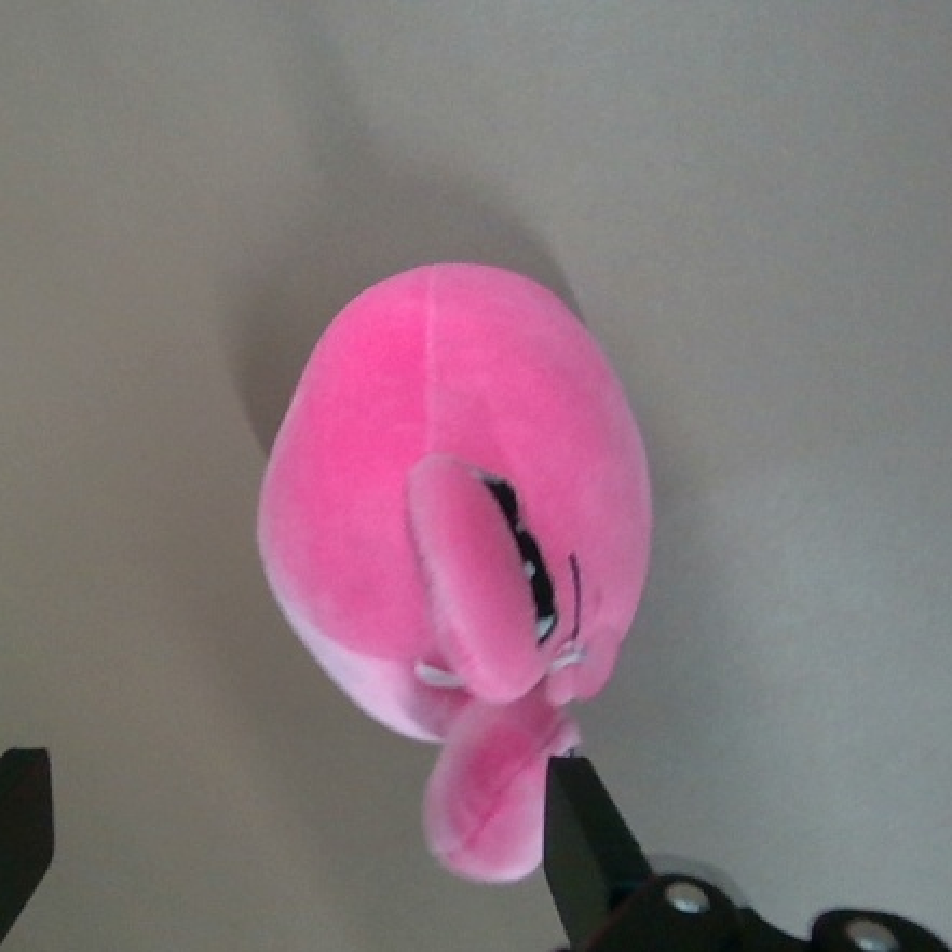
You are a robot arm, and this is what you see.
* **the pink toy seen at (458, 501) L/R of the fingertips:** Right
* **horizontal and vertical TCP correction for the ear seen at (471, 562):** 0.039 m right; 0.042 m up
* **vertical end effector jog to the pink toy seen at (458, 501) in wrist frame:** 0.056 m up
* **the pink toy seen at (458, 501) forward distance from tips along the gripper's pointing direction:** 0.044 m
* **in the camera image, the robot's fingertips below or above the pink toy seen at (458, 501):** Below
